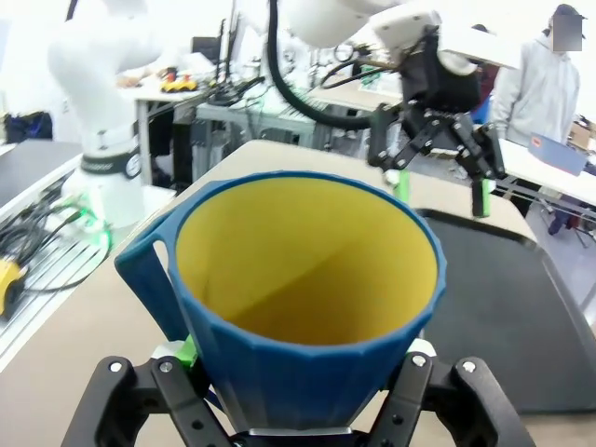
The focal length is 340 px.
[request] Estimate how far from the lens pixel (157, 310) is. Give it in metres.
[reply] 0.118 m
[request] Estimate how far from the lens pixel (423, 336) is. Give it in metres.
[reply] 0.291 m
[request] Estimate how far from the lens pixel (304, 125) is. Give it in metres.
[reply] 1.537 m
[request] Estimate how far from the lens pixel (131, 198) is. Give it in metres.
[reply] 0.594 m
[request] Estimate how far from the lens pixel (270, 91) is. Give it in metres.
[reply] 1.545 m
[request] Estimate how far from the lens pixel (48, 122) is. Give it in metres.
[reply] 1.885 m
